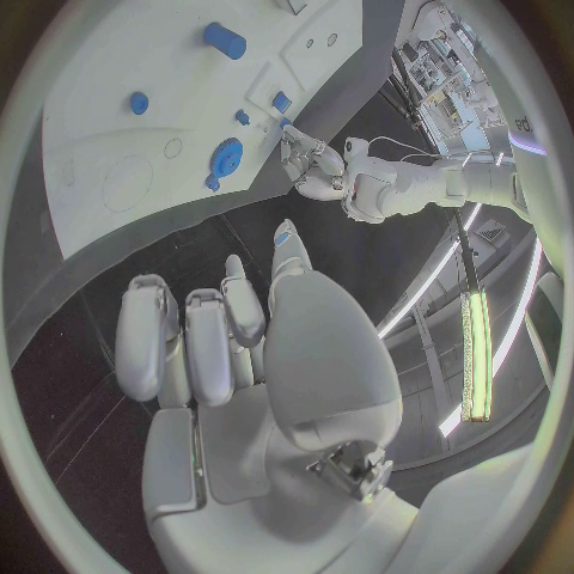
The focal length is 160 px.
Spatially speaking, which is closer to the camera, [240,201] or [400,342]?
[240,201]

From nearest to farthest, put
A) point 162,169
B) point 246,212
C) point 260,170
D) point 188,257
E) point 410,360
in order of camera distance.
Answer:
1. point 162,169
2. point 260,170
3. point 188,257
4. point 246,212
5. point 410,360

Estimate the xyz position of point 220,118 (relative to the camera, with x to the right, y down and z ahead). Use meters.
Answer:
(-0.080, -0.177, 0.160)

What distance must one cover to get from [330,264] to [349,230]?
0.736 ft

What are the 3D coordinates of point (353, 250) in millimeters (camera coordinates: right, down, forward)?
(483, -195, 1013)

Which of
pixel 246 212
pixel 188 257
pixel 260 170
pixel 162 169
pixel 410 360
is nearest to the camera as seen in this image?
pixel 162 169

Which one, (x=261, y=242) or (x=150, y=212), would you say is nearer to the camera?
(x=150, y=212)

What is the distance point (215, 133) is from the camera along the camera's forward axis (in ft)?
0.572

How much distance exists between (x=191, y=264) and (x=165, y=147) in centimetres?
64.5

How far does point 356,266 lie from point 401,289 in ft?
1.550

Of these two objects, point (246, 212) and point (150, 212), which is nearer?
point (150, 212)

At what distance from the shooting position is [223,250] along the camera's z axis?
0.828 meters

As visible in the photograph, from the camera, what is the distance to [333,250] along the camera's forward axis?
101.3cm

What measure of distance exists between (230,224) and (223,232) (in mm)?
81

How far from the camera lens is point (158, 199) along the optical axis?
0.575ft

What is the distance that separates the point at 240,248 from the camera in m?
0.904

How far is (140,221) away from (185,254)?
574mm

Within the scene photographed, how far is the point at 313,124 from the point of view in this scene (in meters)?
0.362

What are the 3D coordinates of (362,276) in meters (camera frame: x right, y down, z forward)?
(0.580, -0.057, 1.066)

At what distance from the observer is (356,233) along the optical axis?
98.1cm

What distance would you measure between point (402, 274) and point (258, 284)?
43.21 inches

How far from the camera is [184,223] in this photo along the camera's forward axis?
0.916 feet

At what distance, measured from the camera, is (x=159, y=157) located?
13.1 cm
